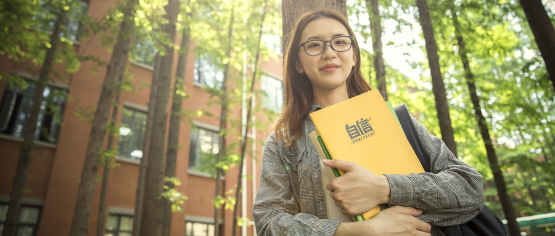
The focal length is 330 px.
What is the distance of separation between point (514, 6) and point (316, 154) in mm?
7806

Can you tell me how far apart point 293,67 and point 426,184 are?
0.93m

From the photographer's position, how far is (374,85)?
19.6ft

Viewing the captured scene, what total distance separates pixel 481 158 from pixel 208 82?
11717 millimetres

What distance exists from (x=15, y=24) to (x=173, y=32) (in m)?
3.60

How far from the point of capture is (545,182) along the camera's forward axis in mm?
20719

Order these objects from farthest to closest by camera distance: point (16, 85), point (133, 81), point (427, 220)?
point (133, 81) → point (16, 85) → point (427, 220)

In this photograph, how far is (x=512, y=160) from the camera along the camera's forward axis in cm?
780

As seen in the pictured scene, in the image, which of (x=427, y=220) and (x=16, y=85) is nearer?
(x=427, y=220)

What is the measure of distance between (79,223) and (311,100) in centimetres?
613

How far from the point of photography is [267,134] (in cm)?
1459

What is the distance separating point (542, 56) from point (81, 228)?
27.3 feet

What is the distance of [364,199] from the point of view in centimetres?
125

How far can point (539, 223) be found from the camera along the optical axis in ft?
50.0

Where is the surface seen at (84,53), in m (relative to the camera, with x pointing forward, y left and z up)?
(12.09, 7.11, 2.39)

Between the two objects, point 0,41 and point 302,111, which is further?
point 0,41

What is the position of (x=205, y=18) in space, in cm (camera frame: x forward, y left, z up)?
(1289, 285, 391)

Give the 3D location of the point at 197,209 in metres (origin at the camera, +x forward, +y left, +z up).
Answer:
(13.45, 3.30, -3.75)

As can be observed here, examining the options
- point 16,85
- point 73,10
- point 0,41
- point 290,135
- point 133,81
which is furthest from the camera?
point 133,81

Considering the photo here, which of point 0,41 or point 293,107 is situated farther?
point 0,41

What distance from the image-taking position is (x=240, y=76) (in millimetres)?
13062

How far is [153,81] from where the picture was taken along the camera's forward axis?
924 centimetres

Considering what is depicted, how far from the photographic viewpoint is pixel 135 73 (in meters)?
13.4
